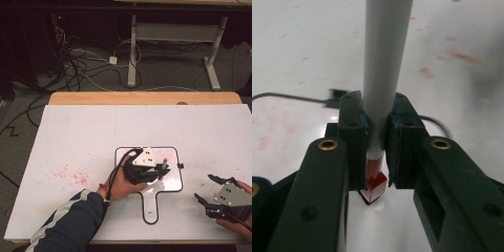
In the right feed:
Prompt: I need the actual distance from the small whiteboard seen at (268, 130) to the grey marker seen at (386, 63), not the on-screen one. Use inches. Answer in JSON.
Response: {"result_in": 4.8}

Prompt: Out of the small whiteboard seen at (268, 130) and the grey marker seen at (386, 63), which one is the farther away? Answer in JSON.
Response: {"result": "small whiteboard"}

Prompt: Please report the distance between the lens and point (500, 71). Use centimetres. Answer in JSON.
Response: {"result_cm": 21.5}

